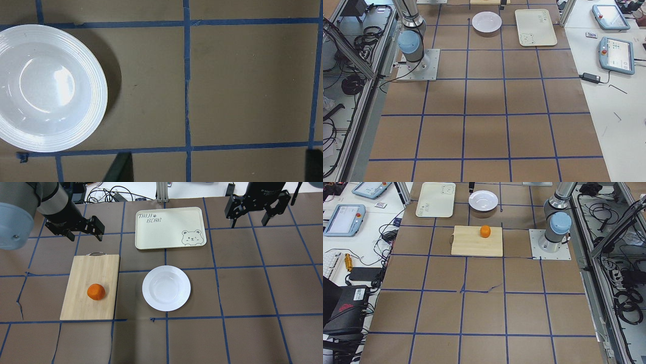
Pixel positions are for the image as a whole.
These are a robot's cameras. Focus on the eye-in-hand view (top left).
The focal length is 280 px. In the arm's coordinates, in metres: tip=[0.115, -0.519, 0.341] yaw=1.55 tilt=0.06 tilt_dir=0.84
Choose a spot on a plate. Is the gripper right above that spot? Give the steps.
Plate: at (90, 92)
Going straight down, the gripper lands at: (193, 58)
Offset right in the picture ≈ -0.176 m
Offset up in the picture ≈ -0.050 m
Picture right, in the arm's axes = (cos(yaw), sin(yaw)) = (cos(1.55), sin(1.55)) = (0.021, 1.000)
Picture up, in the arm's axes = (-sin(yaw), cos(yaw)) = (-1.000, 0.021)
Move = offset right × picture right + offset up × picture up = -0.176 × (0.021, 1.000) + (-0.050) × (-1.000, 0.021) = (0.046, -0.177) m
New position = tip + move = (0.115, -0.519) + (0.046, -0.177) = (0.161, -0.696) m
Length of the move = √(0.046² + (-0.177)²) = 0.183 m
Lined up (within 0.02 m)? 0.183 ≥ 0.02, so no
